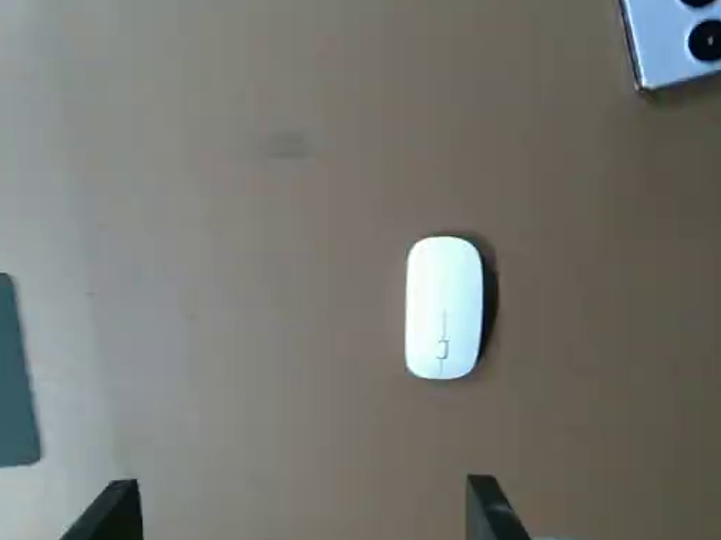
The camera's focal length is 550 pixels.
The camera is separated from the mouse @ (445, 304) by 42.0 cm.
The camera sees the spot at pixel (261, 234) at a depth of 43.5 cm.
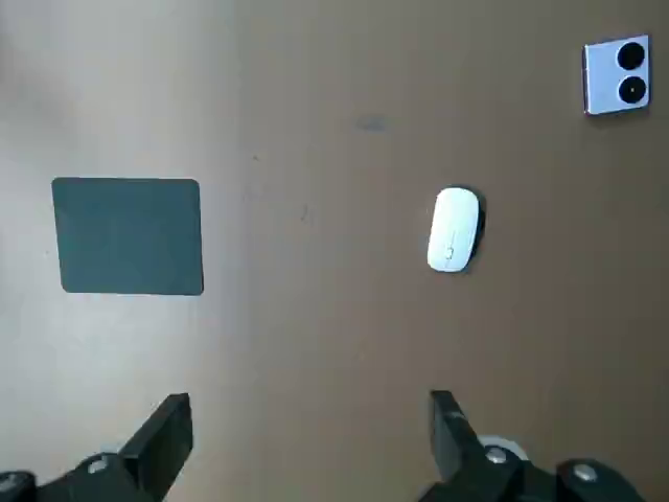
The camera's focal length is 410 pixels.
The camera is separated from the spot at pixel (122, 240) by 56.9 cm.
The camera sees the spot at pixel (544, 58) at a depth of 50.9 cm.
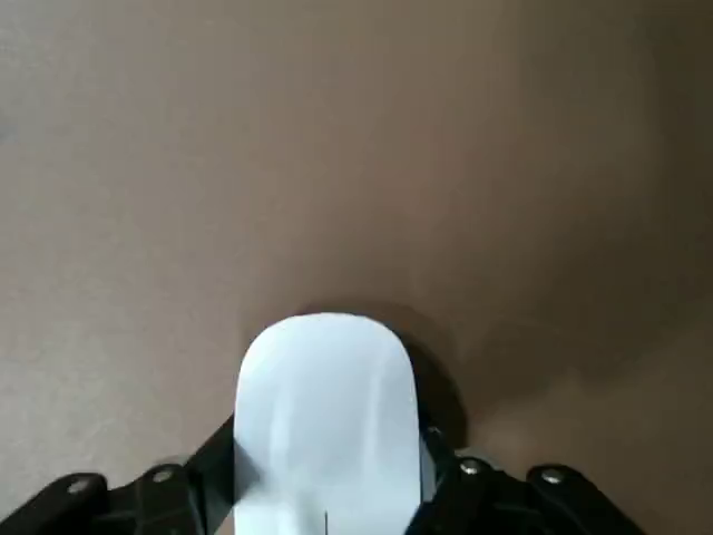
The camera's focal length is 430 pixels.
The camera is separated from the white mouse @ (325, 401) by 13.1 cm.
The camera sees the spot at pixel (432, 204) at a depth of 14.6 cm.
